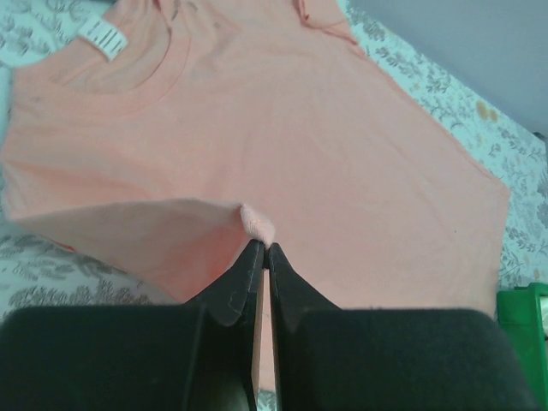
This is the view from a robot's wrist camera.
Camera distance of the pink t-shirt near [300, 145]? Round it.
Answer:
Roughly 15 inches from the viewpoint.
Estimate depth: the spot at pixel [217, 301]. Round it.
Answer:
I'd estimate 3 inches.
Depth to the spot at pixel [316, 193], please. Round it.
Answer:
About 15 inches.
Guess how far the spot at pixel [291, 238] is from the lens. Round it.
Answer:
The depth is 14 inches.
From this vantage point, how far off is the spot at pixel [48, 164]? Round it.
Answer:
It's roughly 10 inches from the lens.
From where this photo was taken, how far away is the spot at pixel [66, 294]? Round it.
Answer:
Around 10 inches.
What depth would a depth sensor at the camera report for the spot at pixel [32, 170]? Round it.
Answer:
About 10 inches.
